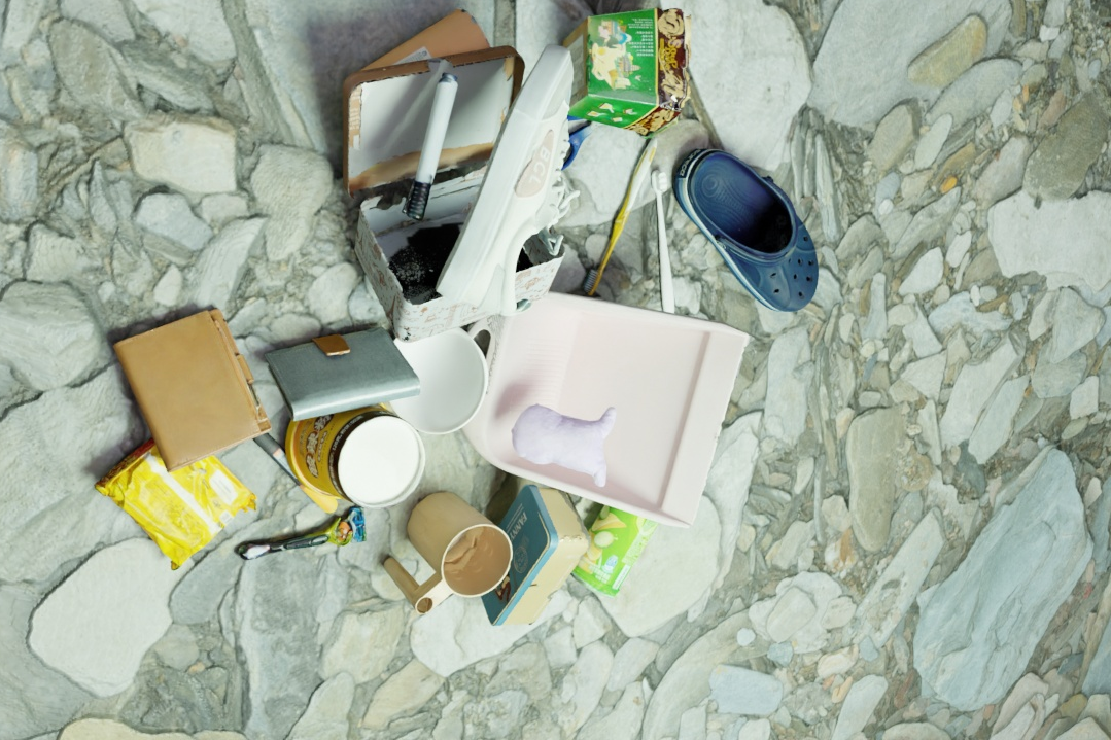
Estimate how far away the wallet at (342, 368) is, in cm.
93.0
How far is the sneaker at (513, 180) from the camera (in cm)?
82.6
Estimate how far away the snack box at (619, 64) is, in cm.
97.0
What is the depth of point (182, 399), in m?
0.873
